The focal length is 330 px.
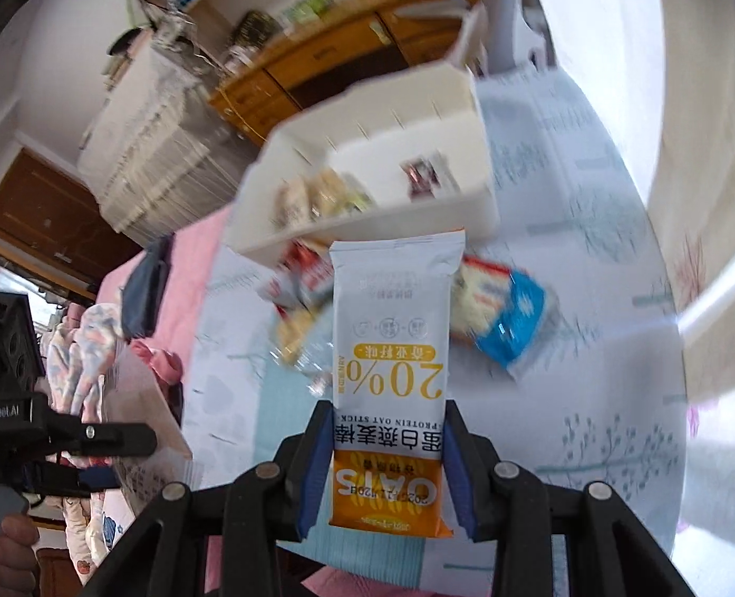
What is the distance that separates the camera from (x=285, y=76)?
40.20 inches

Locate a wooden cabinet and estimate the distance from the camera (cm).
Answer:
(318,67), 98.0 cm

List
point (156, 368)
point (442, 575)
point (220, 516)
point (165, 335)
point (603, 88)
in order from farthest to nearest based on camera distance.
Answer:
point (165, 335) > point (156, 368) > point (603, 88) > point (442, 575) > point (220, 516)

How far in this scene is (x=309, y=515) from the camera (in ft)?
0.222

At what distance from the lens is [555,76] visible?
346 millimetres

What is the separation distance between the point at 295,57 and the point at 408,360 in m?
1.283

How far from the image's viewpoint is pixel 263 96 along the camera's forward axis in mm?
1111

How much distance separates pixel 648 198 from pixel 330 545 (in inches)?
18.95

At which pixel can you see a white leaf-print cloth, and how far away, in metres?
(596, 394), 0.205 metres

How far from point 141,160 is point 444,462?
1.988 meters

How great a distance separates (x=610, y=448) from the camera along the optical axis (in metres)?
0.182

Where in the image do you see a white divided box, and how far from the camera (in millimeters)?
(385, 167), 420 millimeters

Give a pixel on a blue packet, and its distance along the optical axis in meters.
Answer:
[516, 326], 0.234 meters

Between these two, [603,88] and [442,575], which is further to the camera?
[603,88]

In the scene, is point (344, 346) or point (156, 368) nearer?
point (344, 346)

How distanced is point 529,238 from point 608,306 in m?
0.102

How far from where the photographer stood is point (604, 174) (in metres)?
0.264

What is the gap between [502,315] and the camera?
24.5 centimetres

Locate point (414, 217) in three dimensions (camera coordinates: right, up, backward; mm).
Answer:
(41, 73, -279)

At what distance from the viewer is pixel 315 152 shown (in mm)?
506

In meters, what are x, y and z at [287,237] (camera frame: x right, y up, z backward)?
(-0.085, 0.065, -0.329)
